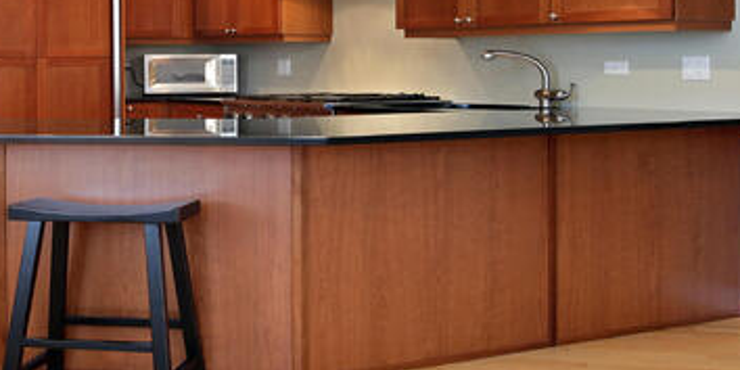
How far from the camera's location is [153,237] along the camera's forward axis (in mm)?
3499

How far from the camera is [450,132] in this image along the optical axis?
3867mm

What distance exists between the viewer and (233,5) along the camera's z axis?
7.60 m

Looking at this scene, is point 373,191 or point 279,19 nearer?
point 373,191

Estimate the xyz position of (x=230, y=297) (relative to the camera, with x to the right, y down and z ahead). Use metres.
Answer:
(-0.43, 0.35, 3.87)

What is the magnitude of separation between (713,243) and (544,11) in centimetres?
114

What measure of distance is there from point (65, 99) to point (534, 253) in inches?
130

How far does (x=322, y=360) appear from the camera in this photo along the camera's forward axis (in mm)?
3925

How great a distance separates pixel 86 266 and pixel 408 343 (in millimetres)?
1064

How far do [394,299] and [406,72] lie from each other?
9.77ft

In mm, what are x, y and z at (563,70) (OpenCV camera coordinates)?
(867, -529, 5875)

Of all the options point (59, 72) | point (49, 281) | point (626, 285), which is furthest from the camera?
point (59, 72)

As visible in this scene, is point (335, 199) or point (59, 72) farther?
point (59, 72)

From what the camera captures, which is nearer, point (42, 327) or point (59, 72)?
point (42, 327)

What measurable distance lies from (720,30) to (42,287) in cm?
282

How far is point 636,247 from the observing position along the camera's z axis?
15.7ft

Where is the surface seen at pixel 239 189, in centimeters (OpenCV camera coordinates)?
(-40, 1, 384)

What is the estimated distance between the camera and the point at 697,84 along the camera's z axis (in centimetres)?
526

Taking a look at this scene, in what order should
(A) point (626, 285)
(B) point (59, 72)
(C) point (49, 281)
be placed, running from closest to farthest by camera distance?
(C) point (49, 281) → (A) point (626, 285) → (B) point (59, 72)

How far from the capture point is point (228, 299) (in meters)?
3.87

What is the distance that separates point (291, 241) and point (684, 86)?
219 cm

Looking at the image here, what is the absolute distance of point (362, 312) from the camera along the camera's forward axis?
4.02 meters

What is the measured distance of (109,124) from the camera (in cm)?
417
